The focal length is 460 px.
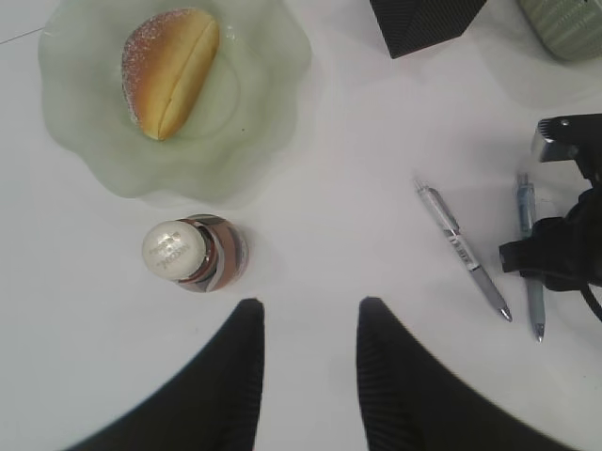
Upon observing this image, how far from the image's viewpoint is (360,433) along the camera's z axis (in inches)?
15.60

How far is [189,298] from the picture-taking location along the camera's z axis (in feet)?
1.334

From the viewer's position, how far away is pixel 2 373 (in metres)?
0.398

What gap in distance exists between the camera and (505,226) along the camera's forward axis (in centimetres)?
41.9

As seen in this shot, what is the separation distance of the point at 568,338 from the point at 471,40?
11.19 inches

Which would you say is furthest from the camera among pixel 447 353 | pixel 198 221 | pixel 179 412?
pixel 447 353

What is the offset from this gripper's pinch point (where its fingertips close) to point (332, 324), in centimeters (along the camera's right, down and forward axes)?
(2.5, 6.9, 28.6)

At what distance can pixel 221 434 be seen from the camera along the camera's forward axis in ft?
0.225

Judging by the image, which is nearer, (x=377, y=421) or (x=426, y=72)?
(x=377, y=421)

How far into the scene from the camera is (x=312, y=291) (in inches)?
16.11

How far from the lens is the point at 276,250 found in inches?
16.25

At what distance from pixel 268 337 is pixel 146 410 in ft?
1.120

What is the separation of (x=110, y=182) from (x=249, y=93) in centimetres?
14.5

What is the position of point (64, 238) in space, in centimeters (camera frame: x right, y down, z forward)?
(-20.9, 2.5, 41.1)

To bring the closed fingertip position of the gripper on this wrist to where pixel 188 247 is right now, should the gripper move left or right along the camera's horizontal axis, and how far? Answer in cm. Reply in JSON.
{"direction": "left", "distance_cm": 6.3}

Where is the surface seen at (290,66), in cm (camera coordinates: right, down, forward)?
(-1.0, -12.3, 39.6)

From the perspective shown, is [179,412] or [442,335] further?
[442,335]

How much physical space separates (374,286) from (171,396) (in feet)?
1.140

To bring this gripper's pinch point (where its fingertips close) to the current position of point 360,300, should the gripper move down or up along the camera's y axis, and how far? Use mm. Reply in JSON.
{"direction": "down", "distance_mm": 48}

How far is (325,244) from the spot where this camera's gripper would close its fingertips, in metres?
0.294

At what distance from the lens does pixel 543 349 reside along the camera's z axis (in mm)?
408

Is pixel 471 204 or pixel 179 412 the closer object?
pixel 179 412

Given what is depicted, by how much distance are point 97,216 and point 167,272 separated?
20.2 cm

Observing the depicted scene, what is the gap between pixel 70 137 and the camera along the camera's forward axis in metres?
0.373

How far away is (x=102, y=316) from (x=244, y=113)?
21.7cm

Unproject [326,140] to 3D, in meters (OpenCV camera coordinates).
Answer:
(0.023, -0.064, 0.426)

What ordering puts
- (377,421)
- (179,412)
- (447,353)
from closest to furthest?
1. (179,412)
2. (377,421)
3. (447,353)
